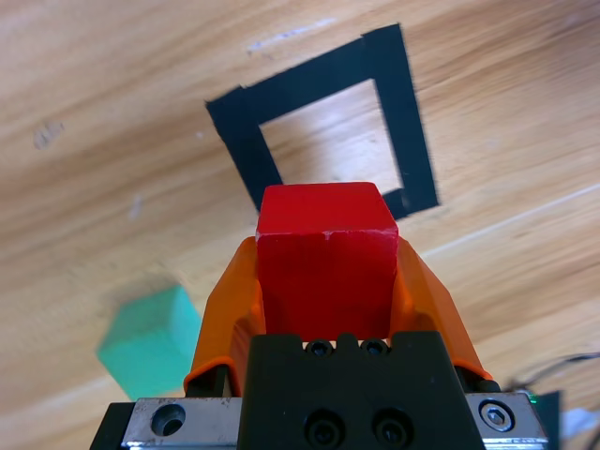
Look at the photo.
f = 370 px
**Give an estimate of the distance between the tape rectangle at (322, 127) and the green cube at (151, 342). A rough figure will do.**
0.14 m.

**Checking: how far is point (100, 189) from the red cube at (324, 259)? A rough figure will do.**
0.14 m.

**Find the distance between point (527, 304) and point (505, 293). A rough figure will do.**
0.02 m.

